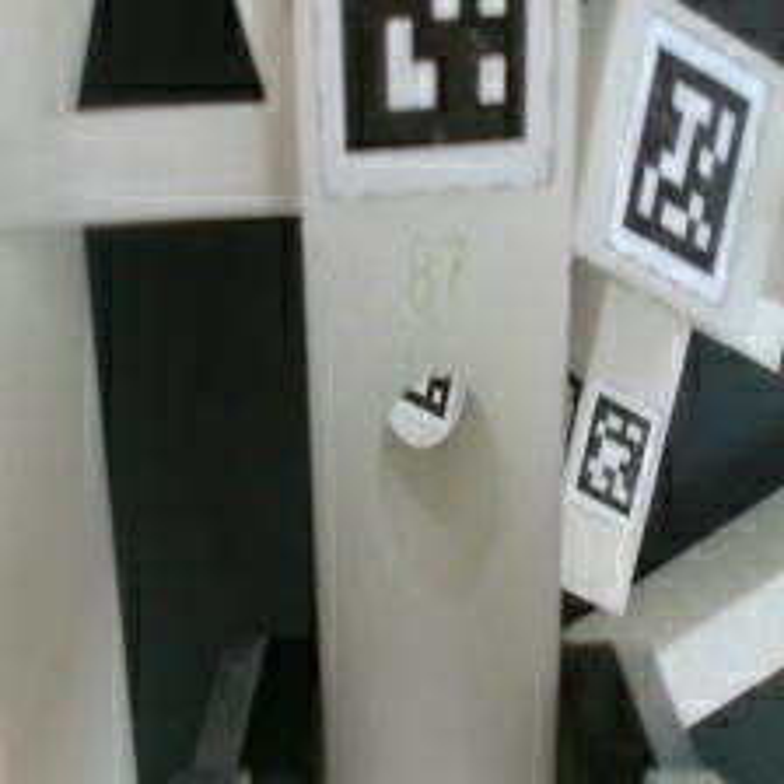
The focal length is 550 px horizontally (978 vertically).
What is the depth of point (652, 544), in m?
0.224
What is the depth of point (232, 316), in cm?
20.8
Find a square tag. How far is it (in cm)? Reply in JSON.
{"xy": [687, 166], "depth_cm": 11.0}
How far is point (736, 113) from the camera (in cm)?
10.9
